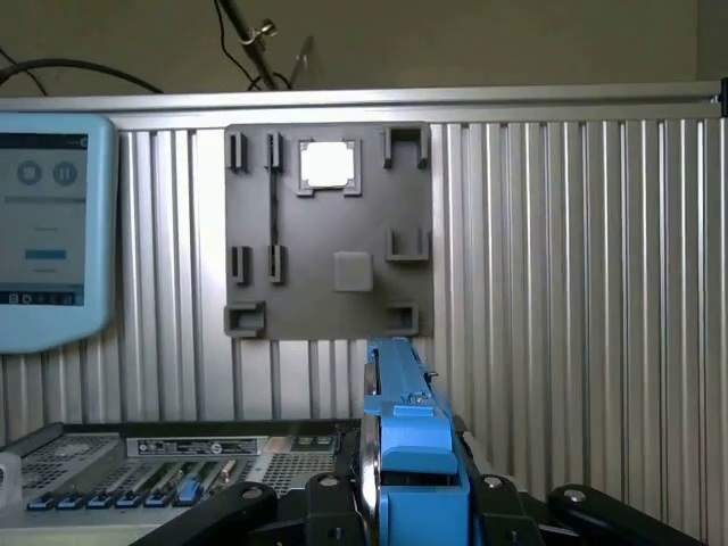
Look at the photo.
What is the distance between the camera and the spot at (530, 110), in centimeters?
45.2 centimeters
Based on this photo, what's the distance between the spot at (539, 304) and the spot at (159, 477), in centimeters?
39.6 centimeters
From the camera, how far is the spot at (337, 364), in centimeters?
45.8 centimeters
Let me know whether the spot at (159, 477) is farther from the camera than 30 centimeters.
yes
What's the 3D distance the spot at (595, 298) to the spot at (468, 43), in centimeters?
111.7 centimeters
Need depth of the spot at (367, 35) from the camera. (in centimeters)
130.9 centimeters
